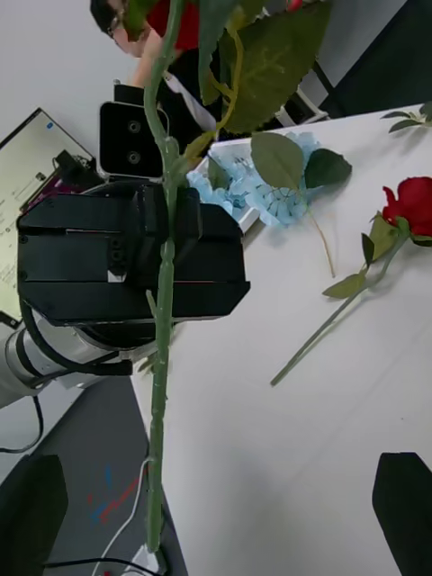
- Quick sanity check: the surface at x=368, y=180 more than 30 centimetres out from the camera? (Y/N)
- Y.
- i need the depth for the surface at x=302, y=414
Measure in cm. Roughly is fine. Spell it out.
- Forty-one centimetres.
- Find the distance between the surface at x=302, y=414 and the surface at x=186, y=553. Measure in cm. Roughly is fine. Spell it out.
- Twenty-one centimetres.
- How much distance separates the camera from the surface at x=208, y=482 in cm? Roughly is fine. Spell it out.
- Forty-five centimetres.
